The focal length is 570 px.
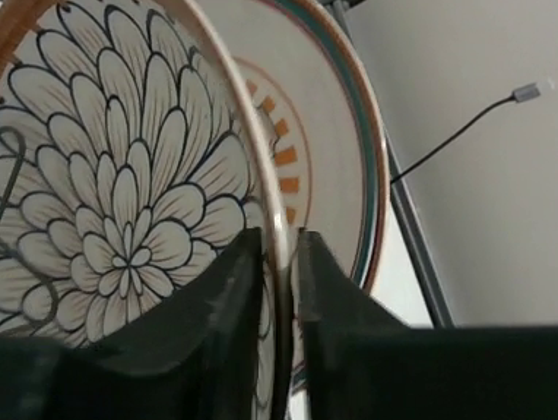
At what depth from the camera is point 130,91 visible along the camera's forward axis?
200 millimetres

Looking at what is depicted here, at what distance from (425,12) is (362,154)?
2.371ft

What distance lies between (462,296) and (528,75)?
35.2 cm

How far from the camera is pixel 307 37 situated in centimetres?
24.2

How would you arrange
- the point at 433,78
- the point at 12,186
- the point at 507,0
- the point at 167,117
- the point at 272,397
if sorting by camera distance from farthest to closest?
1. the point at 433,78
2. the point at 507,0
3. the point at 12,186
4. the point at 167,117
5. the point at 272,397

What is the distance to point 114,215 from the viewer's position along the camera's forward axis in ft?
0.69

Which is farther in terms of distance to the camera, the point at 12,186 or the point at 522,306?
the point at 522,306

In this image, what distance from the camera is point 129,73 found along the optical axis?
199mm

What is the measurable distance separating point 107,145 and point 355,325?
0.494ft

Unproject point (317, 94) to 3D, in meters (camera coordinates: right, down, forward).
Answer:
(0.017, -0.049, 0.242)

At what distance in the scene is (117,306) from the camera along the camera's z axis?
0.692ft

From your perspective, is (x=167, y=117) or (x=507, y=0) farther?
(x=507, y=0)

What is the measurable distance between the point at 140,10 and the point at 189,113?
1.47 inches

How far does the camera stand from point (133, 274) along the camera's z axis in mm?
208

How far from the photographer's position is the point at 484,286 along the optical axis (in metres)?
0.88

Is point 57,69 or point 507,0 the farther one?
point 507,0

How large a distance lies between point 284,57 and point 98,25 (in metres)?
0.08

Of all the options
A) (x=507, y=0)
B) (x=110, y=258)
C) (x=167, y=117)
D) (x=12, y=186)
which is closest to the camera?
(x=167, y=117)

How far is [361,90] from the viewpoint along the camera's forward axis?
0.736 ft

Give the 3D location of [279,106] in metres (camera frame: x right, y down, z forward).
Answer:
(0.000, -0.047, 0.256)

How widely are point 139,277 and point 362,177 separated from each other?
0.09 metres

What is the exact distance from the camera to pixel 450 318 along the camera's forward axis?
2.979 ft

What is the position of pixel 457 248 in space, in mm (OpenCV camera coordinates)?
(281, 59, 894)
